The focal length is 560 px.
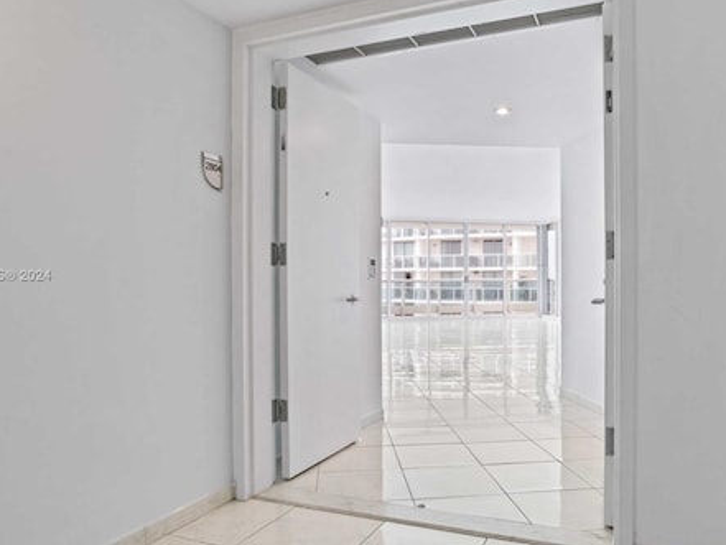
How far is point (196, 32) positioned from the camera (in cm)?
259

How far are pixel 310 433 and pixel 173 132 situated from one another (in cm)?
178

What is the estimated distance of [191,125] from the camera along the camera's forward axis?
8.41 ft

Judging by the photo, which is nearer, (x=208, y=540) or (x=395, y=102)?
(x=208, y=540)

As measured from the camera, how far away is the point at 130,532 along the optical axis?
2204 millimetres

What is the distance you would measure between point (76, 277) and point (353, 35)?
5.34 ft

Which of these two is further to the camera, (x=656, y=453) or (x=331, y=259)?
(x=331, y=259)

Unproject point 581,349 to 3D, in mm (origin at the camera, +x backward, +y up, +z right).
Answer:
(-4763, -665, 1881)

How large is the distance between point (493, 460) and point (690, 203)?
1965mm

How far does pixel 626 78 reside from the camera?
2051mm

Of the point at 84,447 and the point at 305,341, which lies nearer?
the point at 84,447

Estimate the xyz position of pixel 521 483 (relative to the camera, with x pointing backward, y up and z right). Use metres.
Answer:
(-2.92, -1.11, 0.83)

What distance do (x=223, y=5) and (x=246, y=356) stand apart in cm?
165

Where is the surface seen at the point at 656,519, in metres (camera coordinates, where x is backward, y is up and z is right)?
(-1.99, -0.89, 1.06)

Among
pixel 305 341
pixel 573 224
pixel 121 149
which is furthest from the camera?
pixel 573 224

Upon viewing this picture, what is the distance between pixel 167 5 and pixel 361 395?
9.20 ft

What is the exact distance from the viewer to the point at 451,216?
1371cm

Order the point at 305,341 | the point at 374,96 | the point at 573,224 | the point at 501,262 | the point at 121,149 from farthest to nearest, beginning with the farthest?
1. the point at 501,262
2. the point at 573,224
3. the point at 374,96
4. the point at 305,341
5. the point at 121,149

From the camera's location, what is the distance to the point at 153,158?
235 centimetres

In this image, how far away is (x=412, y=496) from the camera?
9.04 feet

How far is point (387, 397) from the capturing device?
17.1 feet

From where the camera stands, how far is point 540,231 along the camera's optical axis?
15.0 meters

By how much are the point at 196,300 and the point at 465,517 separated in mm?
1560
